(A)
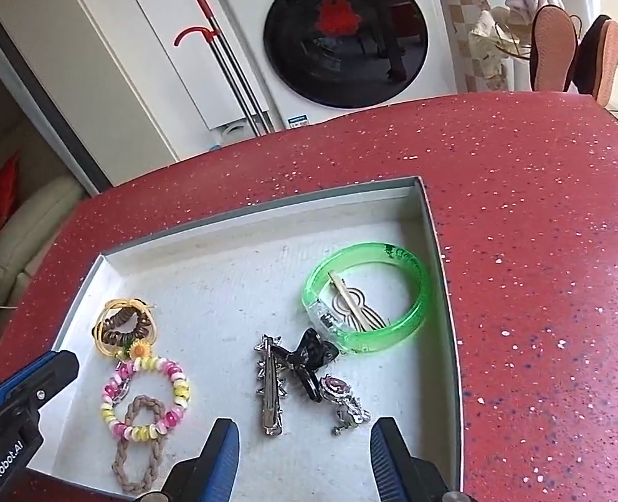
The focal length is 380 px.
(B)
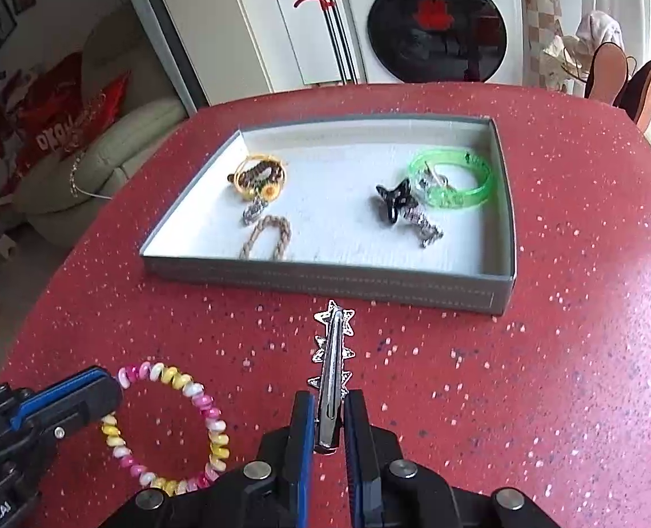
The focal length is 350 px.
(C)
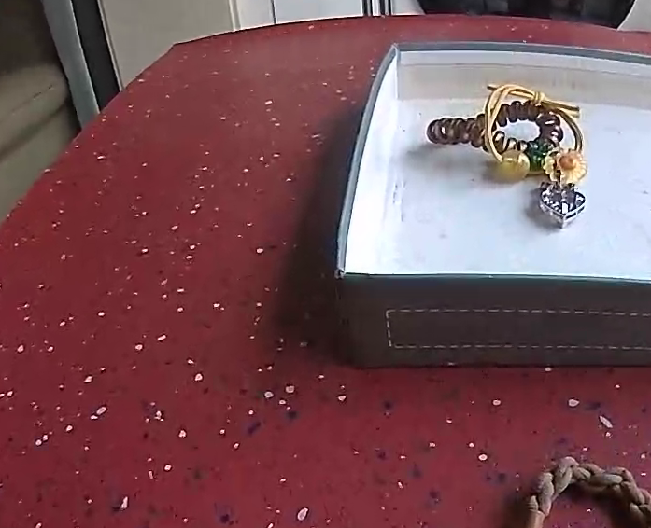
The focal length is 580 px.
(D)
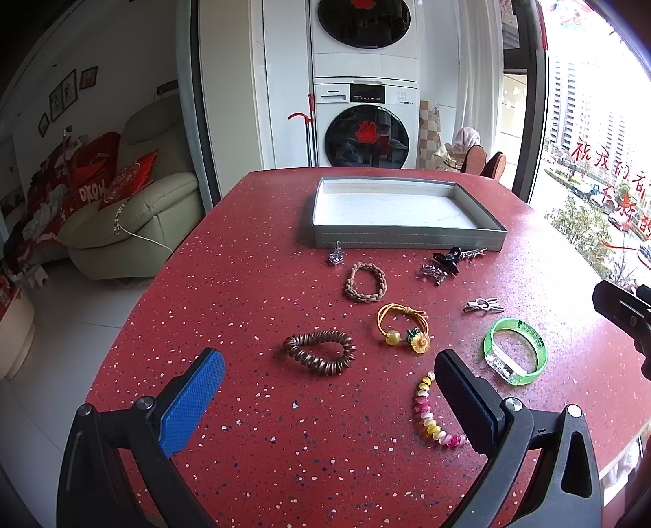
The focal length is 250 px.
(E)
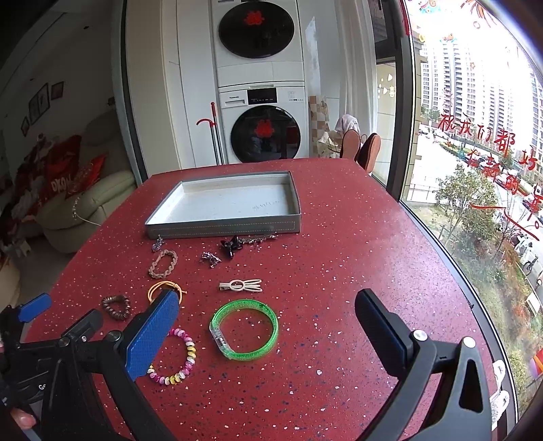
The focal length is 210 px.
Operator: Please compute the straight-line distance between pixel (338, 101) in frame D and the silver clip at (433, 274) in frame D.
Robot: Around 129.7 cm, point to point.
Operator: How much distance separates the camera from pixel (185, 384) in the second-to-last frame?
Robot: The camera is 7.6 cm from pixel (185, 384) in the second-to-last frame.
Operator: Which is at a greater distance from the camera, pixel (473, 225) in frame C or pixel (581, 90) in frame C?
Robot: The farther one is pixel (581, 90) in frame C.
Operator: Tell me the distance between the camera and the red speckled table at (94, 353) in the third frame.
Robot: The red speckled table at (94, 353) in the third frame sits about 20.7 cm away.
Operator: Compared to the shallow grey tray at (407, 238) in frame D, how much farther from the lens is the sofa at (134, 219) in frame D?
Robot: 49.0 cm more distance.
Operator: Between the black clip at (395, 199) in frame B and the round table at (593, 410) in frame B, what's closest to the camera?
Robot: The round table, by the look of it.
